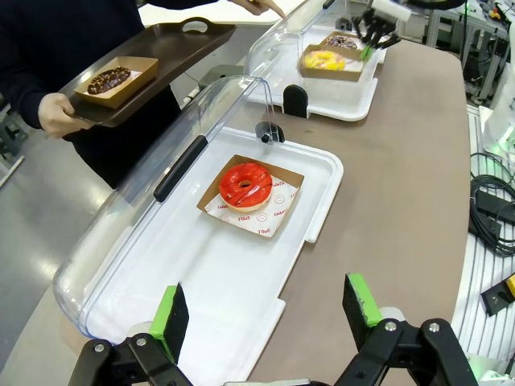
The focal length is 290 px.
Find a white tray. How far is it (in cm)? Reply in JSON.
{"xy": [233, 271], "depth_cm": 43.9}
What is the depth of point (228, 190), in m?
0.485
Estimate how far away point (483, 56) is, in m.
1.753
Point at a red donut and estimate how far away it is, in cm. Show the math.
Position in the image: (245, 185)
Edge pixels: (224, 201), (268, 172)
Apparent span = sqrt((268 - 224)^2 + (201 - 172)^2) = 53 px
Real span: about 9.0 cm
Distance = focal length * real span / apparent span = 290 * 9.0 / 53 = 49.2 cm
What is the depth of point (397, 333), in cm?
8.5
